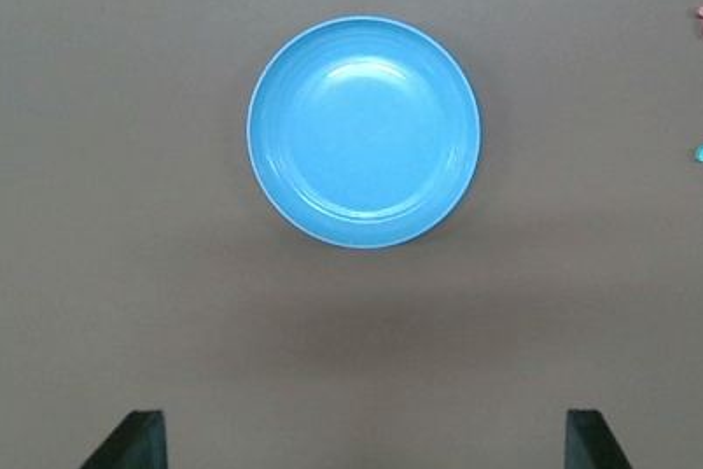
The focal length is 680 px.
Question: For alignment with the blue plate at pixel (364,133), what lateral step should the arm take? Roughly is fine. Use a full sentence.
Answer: Compared with the fingertips, the blue plate sits off to the side by 3 cm left.

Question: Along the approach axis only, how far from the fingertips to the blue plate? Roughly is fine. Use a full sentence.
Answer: Looking down the gripper's axis, the fingertips are behind the blue plate by 44 cm.

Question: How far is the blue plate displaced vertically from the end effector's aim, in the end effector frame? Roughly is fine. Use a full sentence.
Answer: In the gripper frame, the vertical correction needed to align with the blue plate is 5 cm up.

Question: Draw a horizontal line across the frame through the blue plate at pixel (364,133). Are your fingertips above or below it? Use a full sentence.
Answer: In the frame, the fingertips are below the blue plate at pixel (364,133).

